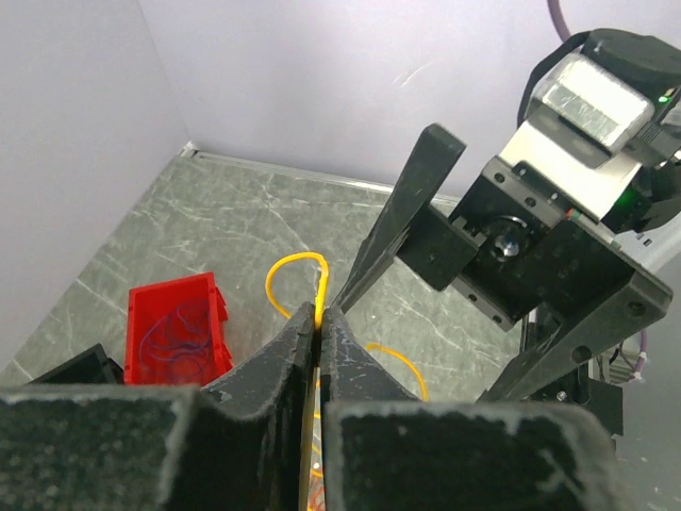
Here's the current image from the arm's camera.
- Between point column 487, row 143 and point column 667, row 256, which is further from where the shot was taken? Tell me briefly.
- Point column 487, row 143, it's more distant.
- need distance point column 339, row 379 to point column 667, row 256
Tell me briefly.
- Just about 53.5 cm.
- Work out how far point column 613, row 182 is from the camera's viewpoint. Tell me briefly.
- Looks like 21.1 cm.
- Which is more close to camera, point column 339, row 379 or point column 97, row 377? Tell me briefly.
- Point column 339, row 379, I think.
- Would you say point column 375, row 78 or point column 638, row 451 is farther from the camera? Tell me briefly.
- Point column 375, row 78 is the more distant one.
- What is the distance between point column 487, row 143 and point column 97, row 377, measured point to point? Tell me briefly.
- About 69.0 cm apart.
